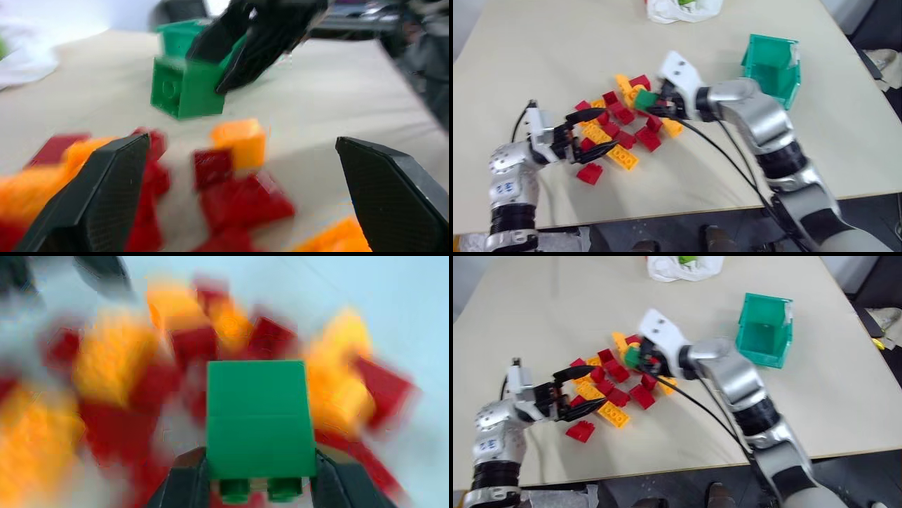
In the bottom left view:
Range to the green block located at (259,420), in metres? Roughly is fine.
About 0.09 m
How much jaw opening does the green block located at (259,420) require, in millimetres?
About 31 mm
